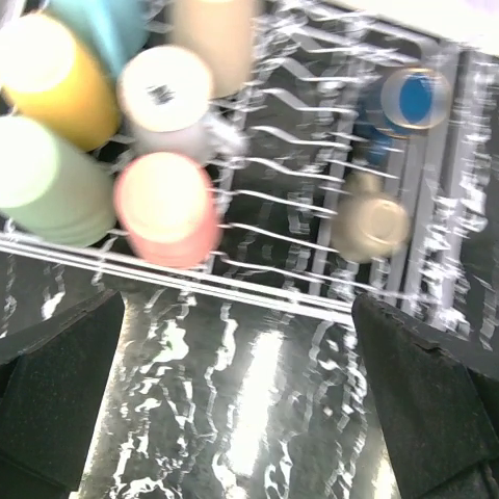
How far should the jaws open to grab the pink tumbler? I'd say 62 millimetres.
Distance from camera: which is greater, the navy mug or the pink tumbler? The farther one is the navy mug.
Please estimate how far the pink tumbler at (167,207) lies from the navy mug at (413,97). 236 millimetres
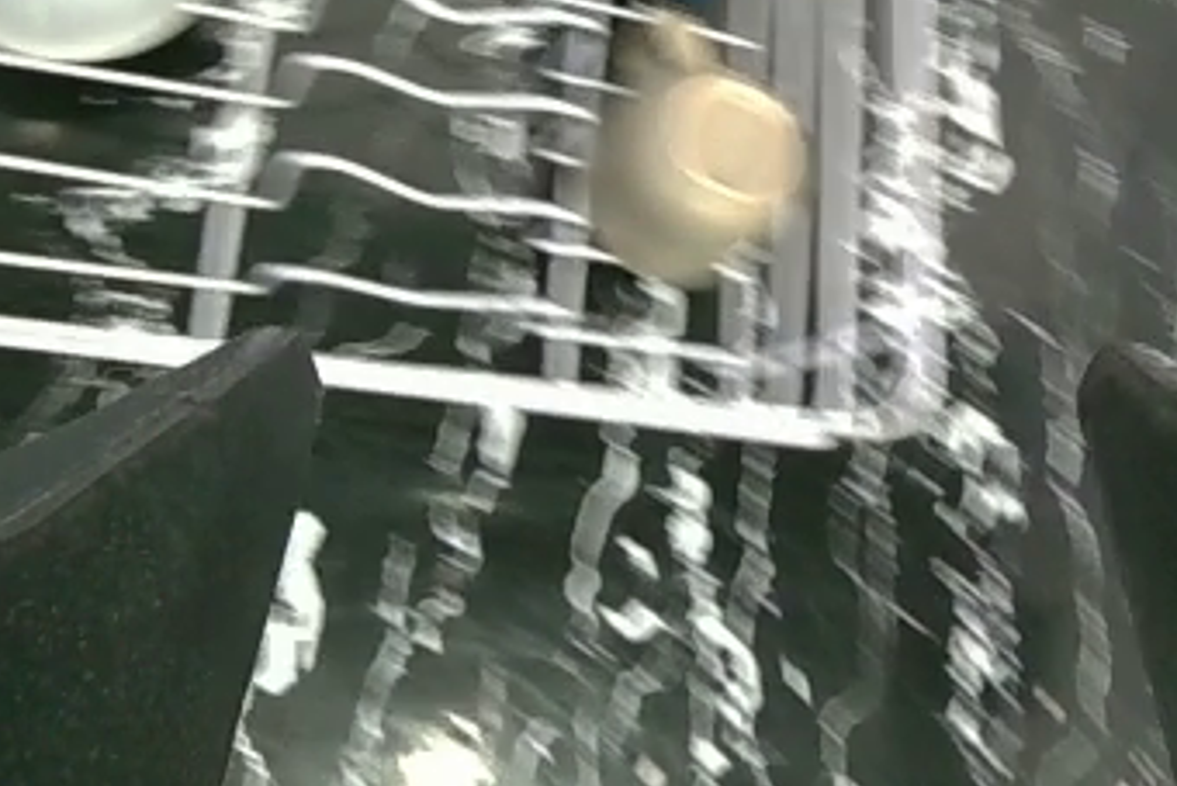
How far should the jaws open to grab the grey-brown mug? I'd say 63 millimetres.
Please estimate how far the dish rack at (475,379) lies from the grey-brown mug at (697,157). 107 millimetres
